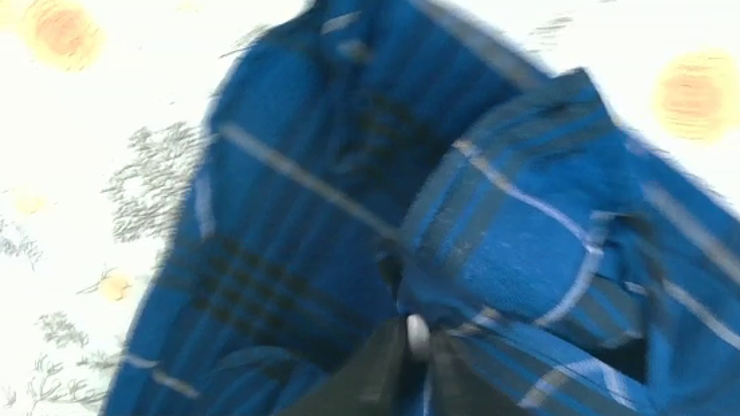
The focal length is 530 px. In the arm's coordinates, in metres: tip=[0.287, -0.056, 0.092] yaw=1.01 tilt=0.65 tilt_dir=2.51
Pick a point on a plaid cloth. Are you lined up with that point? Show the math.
Plaid cloth: pixel (591, 282)
Going straight down, the gripper lands at: (413, 334)
Error right in the image ≈ 0.068 m
Error up in the image ≈ 0.003 m
Image right, in the arm's axes = (cos(yaw), sin(yaw)) = (cos(1.01), sin(1.01)) = (0.532, 0.847)
Image up, in the arm's axes = (-sin(yaw), cos(yaw)) = (-0.847, 0.532)
Move = error right × image right + error up × image up = 0.068 × (0.532, 0.847) + 0.003 × (-0.847, 0.532) = (0.034, 0.059) m
Target = tip + move = (0.287, -0.056) + (0.034, 0.059) = (0.321, 0.003) m
Length of the move = √(0.034² + 0.059²) = 0.068 m
Lined up (within 0.02 m)? 0.068 ≥ 0.02, so no
